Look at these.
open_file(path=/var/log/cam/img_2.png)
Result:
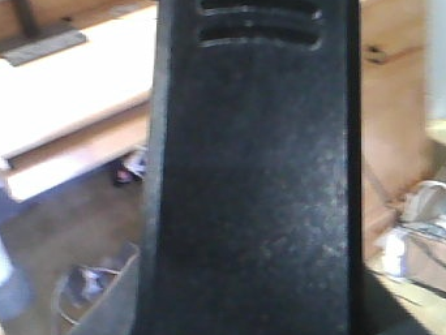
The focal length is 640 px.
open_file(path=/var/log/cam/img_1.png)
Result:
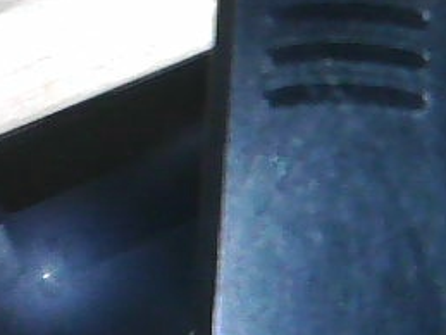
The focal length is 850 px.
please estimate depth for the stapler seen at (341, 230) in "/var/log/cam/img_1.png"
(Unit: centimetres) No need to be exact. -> Approx. 9 cm
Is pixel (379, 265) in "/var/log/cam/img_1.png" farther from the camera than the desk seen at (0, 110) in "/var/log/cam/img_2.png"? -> No
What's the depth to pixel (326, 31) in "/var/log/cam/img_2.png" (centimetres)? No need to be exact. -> Approx. 10 cm
